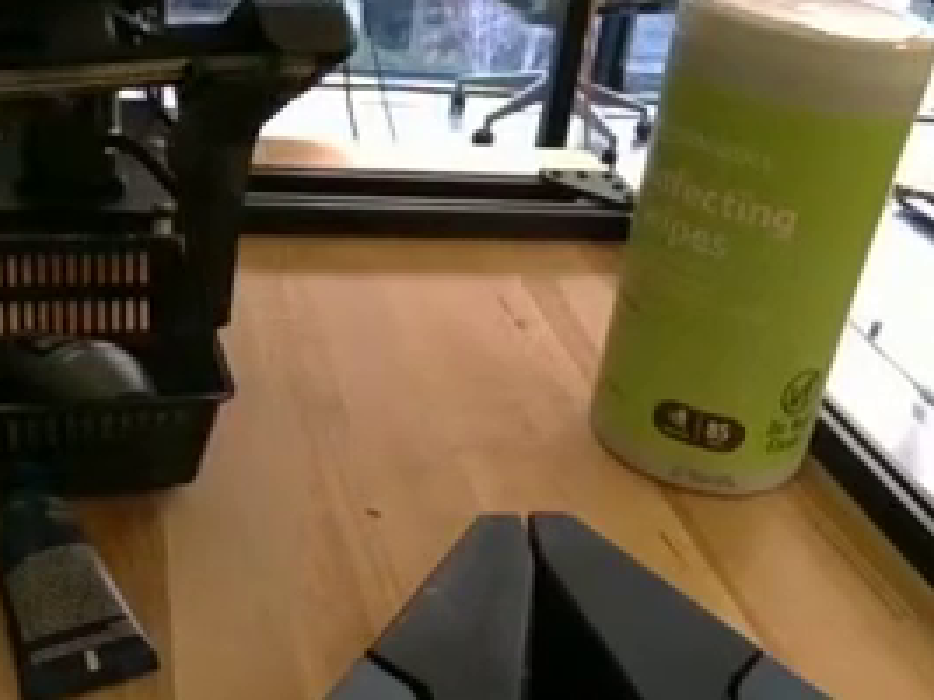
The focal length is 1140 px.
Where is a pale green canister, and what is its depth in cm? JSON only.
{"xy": [802, 61], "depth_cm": 42.8}
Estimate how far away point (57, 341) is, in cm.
49.0
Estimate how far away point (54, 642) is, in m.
0.38
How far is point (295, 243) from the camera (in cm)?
71.3
